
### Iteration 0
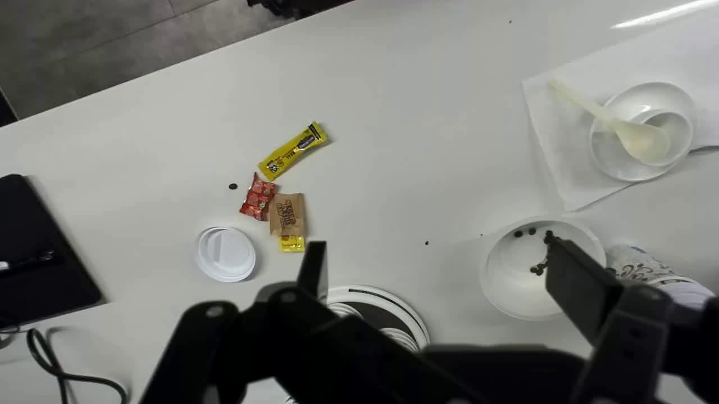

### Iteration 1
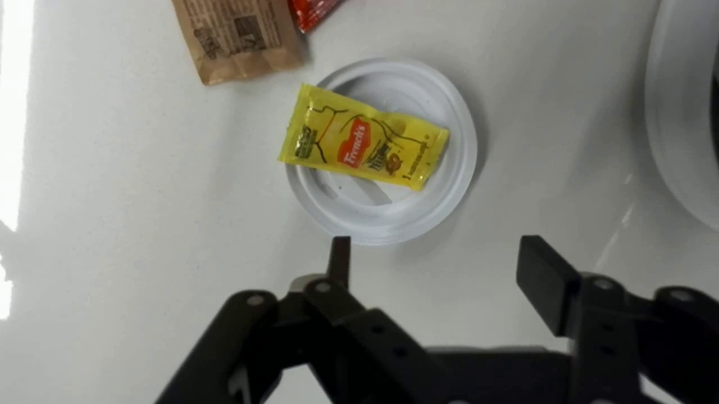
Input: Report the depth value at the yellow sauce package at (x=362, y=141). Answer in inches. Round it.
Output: 8 inches
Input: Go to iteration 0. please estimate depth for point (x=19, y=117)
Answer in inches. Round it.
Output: 63 inches
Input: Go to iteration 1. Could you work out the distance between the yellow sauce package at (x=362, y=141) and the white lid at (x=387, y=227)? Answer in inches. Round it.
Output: 2 inches
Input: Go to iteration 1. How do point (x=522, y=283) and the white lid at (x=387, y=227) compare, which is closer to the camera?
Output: Point (x=522, y=283)
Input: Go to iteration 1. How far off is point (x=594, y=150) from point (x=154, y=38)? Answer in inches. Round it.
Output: 9 inches
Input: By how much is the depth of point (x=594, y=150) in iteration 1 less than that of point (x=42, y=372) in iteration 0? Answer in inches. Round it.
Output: 21 inches
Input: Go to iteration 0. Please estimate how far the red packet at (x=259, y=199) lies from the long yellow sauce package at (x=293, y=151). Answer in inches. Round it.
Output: 3 inches
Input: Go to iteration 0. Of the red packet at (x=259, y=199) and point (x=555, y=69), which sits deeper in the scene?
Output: The red packet at (x=259, y=199)
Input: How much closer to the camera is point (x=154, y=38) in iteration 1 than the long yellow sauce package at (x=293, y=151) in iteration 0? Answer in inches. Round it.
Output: 14 inches
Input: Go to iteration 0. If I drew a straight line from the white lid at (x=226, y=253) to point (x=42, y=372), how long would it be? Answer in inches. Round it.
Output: 19 inches
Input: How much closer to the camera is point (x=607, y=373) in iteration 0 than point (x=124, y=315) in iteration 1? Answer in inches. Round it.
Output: 6 inches
